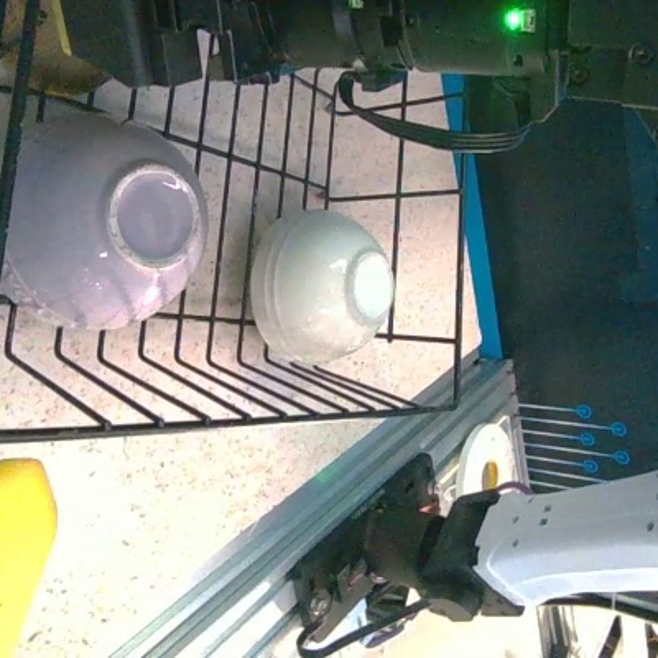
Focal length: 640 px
Input: On screen, relative to the green lamp, is the lilac bowl at (106,222) up or down?
Output: Down.
Input: Relative to the lilac bowl at (106,222), is the dish rack at (229,148) farther from or closer to the camera?
Output: Farther.
Input: The green lamp: which way does the lilac bowl at (106,222) have to move to get there, right or left?
Output: Right.
